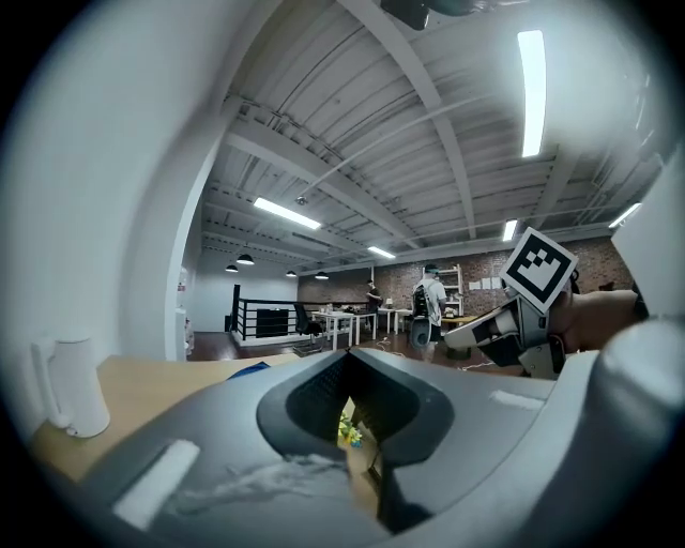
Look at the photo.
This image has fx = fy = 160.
Prompt: How far away from the viewer does the point at (x=300, y=316) sit (metres)? Digits only.
Response: 3.15

Prompt: How much further away from here is the point at (x=359, y=278) than the point at (x=228, y=341) (metres)? Digits only.
Response: 2.81

Prompt: Has the point at (x=328, y=166) got more than 0.9 meters of space between it and the camera?
Response: yes

Prompt: closest to cam between the point at (x=469, y=216) and the point at (x=225, y=215)?
Response: point at (x=469, y=216)

Prompt: At what distance from the camera does the point at (x=495, y=290) appear (metres)? Digits only.
Response: 3.43

Prompt: Straight-line distance, the point at (x=359, y=278) to the point at (x=469, y=216) (metres)? Digits only.
Response: 3.93

